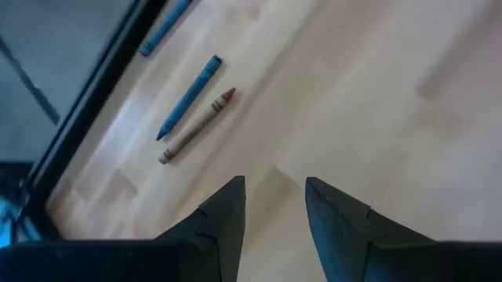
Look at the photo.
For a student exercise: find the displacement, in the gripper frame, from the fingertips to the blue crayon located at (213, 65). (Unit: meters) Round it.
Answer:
Left: 0.04 meters; up: 0.04 meters; forward: 0.13 meters
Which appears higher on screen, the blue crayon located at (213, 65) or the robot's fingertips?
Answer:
The blue crayon located at (213, 65)
